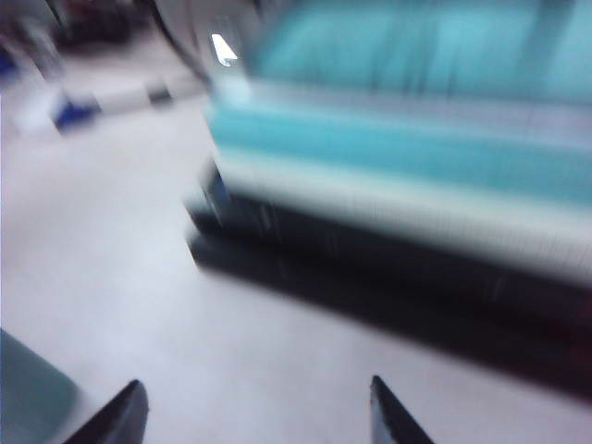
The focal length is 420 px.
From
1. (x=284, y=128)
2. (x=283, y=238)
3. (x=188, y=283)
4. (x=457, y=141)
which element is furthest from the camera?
(x=188, y=283)

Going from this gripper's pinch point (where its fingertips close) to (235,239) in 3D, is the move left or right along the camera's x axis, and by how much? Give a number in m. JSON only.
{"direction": "left", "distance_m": 0.032}

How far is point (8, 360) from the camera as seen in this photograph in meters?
0.20

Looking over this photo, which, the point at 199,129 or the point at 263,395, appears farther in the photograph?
the point at 199,129

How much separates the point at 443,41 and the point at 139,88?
0.36 metres

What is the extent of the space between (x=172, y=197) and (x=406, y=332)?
21.6cm

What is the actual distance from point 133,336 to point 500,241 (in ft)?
0.72

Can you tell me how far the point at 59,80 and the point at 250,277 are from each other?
16.91 inches

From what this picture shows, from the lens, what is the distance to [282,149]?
226 mm

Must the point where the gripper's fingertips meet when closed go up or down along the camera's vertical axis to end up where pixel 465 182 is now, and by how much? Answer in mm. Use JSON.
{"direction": "up", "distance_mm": 54}

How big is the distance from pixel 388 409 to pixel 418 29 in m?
0.22

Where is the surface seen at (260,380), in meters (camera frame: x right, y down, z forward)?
(-0.023, 0.089, 0.234)

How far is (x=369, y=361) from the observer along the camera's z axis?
0.23 m

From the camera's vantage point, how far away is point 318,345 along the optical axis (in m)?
0.24

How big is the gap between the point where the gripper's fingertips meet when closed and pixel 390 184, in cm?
13.5

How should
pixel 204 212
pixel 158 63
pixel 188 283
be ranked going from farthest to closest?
pixel 158 63
pixel 188 283
pixel 204 212

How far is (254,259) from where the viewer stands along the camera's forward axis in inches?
10.03

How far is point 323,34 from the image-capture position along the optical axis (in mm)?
260

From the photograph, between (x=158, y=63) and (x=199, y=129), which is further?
(x=158, y=63)

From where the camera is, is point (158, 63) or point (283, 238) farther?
point (158, 63)

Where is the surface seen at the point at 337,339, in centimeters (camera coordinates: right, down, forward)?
(2.1, 6.8, 24.1)

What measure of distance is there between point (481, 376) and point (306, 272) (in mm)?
104

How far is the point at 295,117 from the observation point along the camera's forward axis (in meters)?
0.22

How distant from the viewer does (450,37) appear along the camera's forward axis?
0.758 ft

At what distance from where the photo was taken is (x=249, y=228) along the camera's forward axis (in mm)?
247

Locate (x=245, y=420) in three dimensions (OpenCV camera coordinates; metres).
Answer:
(-0.029, 0.105, 0.222)

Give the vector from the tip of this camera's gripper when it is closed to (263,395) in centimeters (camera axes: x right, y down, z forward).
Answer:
(-1.2, 5.7, 13.2)
